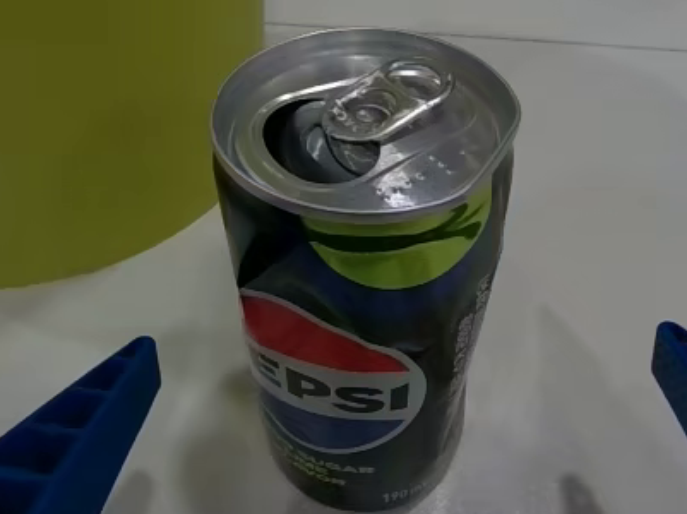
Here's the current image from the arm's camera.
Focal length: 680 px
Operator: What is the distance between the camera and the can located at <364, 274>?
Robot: 4.1 in.
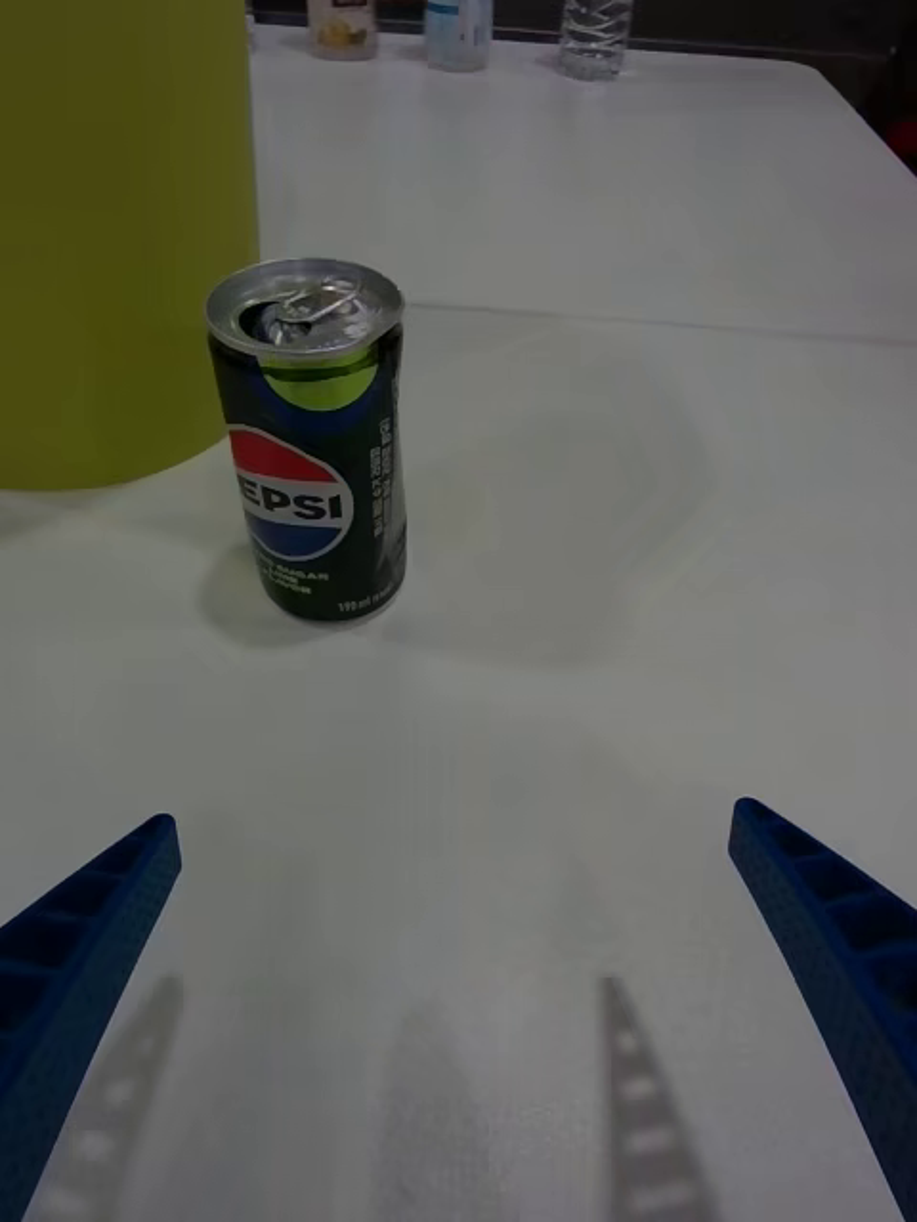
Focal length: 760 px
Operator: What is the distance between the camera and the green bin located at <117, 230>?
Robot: 9.6 in.
